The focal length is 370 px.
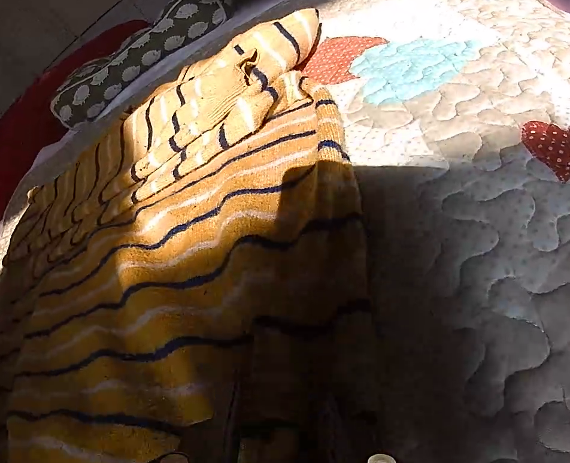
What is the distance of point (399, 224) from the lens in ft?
0.50

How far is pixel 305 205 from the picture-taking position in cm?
16.6

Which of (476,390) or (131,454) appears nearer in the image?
(476,390)

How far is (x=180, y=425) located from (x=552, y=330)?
142 millimetres

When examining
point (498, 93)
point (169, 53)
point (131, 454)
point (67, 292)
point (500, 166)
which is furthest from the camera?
point (169, 53)

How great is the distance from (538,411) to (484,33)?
244mm

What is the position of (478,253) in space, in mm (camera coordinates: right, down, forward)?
(73, 6, 126)

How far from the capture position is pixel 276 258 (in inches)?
5.98

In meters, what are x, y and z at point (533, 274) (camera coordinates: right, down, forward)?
(0.089, 0.011, 0.109)

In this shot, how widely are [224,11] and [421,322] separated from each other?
0.72 metres

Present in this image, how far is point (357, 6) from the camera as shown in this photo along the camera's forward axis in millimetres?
327

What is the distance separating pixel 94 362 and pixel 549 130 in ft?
0.87

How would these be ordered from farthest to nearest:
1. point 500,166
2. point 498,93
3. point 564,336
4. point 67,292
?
point 67,292
point 498,93
point 500,166
point 564,336

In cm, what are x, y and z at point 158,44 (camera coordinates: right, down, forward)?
(-23.6, -37.3, 62.1)

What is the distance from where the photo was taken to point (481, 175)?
14.5 centimetres

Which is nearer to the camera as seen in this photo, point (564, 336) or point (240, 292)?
point (564, 336)

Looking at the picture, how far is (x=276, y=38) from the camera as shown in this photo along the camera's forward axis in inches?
11.51

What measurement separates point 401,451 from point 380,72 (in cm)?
22.9

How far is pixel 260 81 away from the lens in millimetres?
253

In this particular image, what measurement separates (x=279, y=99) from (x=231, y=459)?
0.22 metres

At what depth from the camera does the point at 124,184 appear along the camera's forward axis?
28.7 cm

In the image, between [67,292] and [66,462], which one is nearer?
[66,462]

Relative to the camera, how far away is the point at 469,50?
0.21 metres
